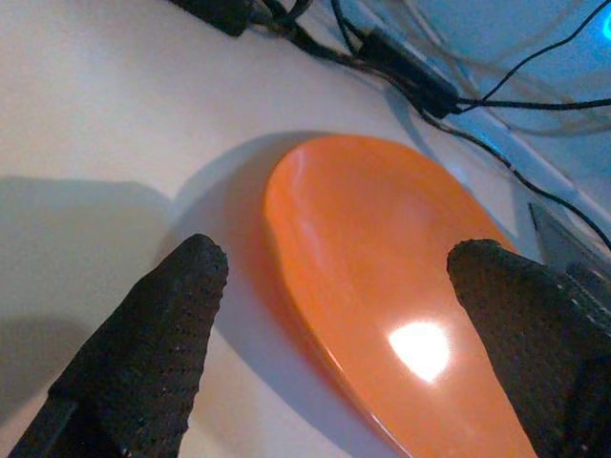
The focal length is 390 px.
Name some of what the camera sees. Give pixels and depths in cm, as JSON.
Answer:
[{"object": "plate", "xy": [401, 287], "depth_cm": 19.6}]

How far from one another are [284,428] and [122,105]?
15.0 cm

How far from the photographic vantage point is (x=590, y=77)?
43.5 centimetres

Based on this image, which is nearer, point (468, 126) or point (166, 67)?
point (166, 67)

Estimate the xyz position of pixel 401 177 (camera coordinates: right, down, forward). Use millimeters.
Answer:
(63, -37, 265)

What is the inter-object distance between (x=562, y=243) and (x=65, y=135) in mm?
477

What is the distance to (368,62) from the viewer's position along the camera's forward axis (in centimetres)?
39.7

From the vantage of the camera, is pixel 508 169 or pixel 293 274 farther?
pixel 508 169

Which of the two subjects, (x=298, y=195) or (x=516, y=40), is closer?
(x=298, y=195)

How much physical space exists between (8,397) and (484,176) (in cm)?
43.6

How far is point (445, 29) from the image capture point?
18.08 inches

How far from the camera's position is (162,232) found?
142mm

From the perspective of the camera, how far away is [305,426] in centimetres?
12.4

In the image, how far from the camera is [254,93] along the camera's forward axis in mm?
247

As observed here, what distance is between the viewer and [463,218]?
0.914 ft

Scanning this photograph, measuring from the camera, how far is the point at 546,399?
0.221 feet

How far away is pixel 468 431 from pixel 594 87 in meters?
0.457

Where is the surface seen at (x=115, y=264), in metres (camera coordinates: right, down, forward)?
(-0.063, 0.011, 0.125)
